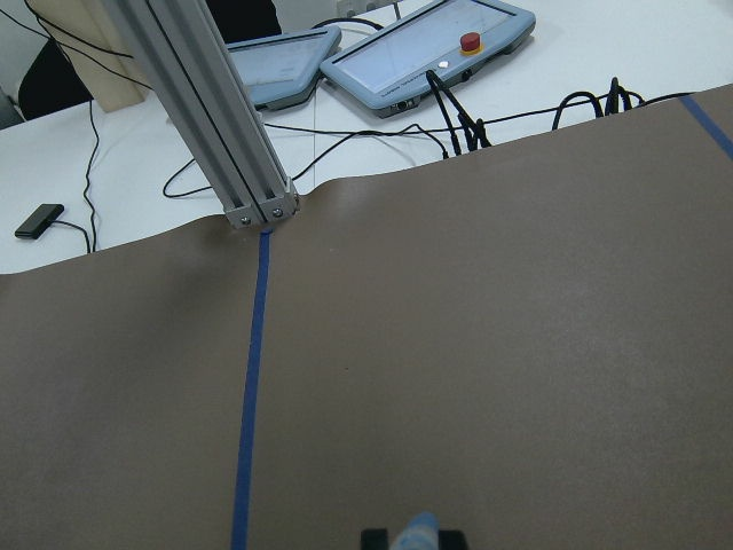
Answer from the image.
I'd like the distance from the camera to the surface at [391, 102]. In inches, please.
approximately 30.3 in
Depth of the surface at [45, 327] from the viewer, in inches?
approximately 20.0 in
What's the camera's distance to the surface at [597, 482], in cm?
approximately 28.6 cm
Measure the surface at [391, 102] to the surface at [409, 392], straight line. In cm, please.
approximately 52.8 cm
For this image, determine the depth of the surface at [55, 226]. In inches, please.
approximately 33.7 in
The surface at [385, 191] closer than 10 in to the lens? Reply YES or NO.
NO
